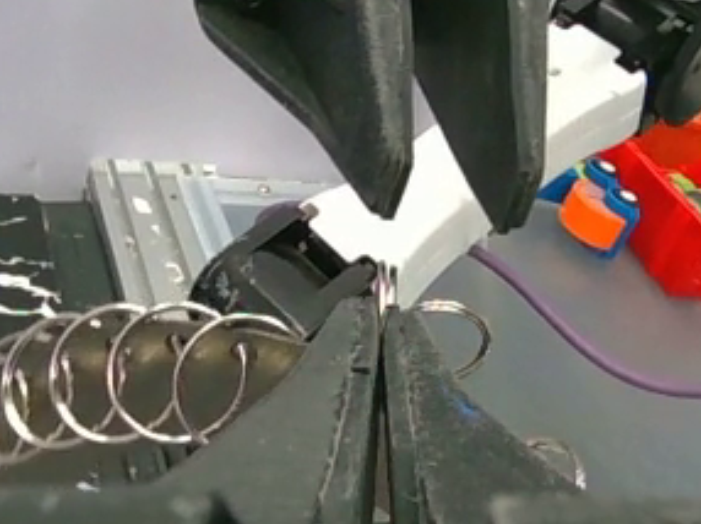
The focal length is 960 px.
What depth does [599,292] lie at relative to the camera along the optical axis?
0.800m

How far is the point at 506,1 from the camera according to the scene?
0.164 meters

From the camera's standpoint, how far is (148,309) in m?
0.581

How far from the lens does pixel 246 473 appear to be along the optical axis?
82 millimetres

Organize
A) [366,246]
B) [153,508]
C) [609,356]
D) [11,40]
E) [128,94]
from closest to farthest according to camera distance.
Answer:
1. [153,508]
2. [366,246]
3. [11,40]
4. [128,94]
5. [609,356]

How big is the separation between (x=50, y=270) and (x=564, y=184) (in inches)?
18.56

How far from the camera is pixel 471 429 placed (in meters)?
0.092

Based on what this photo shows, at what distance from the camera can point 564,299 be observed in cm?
77.3

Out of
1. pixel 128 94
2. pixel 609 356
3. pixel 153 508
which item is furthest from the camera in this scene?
pixel 609 356

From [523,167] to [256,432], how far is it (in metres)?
0.081

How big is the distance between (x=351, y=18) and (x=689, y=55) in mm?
380

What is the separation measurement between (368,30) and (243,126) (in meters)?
0.593

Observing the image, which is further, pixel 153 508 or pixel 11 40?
pixel 11 40

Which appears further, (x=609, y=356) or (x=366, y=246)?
(x=609, y=356)

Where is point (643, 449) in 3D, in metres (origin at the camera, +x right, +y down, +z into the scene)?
(0.200, 0.127, 0.654)

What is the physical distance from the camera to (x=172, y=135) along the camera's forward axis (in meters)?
0.718

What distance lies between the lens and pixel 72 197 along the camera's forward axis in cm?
71.4

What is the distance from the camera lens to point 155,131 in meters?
0.710

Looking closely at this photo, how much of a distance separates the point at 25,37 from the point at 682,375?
0.537 metres

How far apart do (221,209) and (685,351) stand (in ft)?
1.265

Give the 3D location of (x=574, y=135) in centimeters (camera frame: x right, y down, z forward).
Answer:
(11.6, -6.6, 49.1)

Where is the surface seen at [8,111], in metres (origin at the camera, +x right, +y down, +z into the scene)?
(-0.230, -0.102, 0.652)
